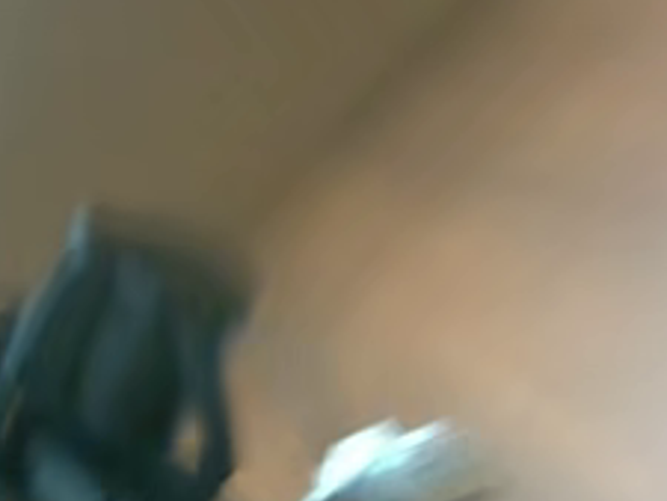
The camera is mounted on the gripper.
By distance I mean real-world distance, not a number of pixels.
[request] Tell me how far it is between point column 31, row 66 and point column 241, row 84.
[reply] Roughly 8.2 inches.
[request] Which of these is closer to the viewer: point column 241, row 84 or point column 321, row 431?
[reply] Point column 321, row 431.
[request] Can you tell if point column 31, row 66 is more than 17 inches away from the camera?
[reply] Yes.
